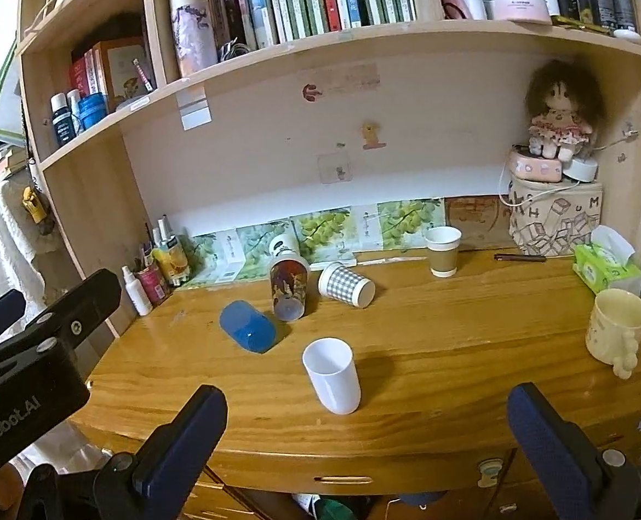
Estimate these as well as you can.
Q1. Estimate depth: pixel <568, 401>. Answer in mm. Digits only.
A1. 317

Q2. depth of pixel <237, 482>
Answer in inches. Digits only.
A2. 19.1

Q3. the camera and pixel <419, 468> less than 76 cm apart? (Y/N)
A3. Y.

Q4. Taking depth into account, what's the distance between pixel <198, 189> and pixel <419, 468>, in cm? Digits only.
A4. 78.1

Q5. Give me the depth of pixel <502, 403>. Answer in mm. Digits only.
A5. 354

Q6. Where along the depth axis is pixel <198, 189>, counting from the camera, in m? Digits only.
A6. 0.824

